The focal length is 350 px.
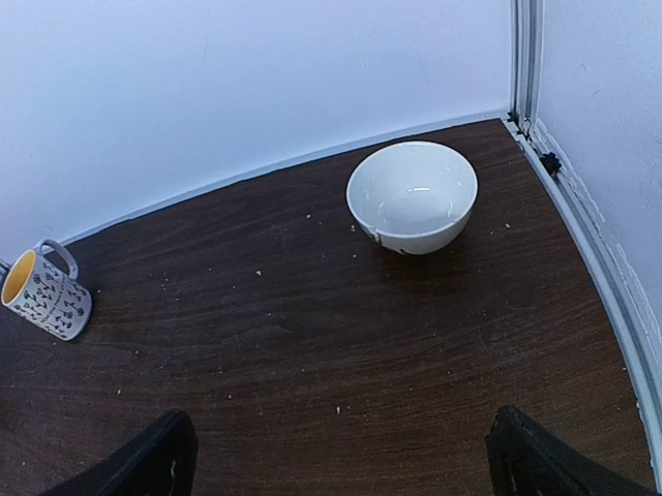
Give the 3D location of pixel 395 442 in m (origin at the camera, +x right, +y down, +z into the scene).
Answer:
(0.046, 0.154, 0.242)

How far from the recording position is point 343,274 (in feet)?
1.13

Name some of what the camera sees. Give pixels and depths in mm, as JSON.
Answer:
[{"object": "white bowl", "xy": [412, 196], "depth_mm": 355}]

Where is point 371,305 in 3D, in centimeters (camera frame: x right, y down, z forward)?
(3.3, 5.4, 31.8)

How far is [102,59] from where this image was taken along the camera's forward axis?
0.33m

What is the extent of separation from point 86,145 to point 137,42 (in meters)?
0.19

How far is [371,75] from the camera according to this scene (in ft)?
1.30

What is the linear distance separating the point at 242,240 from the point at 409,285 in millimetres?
207

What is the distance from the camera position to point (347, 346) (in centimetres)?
30.1

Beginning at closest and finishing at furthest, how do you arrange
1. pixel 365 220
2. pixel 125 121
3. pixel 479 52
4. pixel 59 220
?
pixel 365 220 → pixel 479 52 → pixel 125 121 → pixel 59 220

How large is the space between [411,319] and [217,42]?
1.203 ft

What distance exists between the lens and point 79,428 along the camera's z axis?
315 millimetres

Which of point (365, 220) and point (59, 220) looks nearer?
point (365, 220)

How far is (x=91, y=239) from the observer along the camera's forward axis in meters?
0.53

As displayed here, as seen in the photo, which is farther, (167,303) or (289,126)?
(289,126)

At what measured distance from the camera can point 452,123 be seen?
1.443 ft

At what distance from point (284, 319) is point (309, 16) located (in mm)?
328

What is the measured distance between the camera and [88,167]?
45.9 cm
